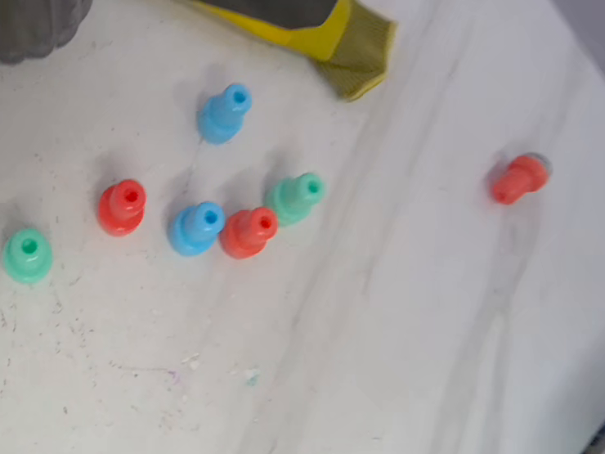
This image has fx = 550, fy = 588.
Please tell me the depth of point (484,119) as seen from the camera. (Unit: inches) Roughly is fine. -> 18 in
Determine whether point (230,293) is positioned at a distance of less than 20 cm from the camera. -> no
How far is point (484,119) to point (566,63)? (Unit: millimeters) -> 110 mm
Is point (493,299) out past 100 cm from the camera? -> no
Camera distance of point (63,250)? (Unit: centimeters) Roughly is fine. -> 29 cm
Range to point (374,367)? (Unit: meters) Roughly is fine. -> 0.37 m
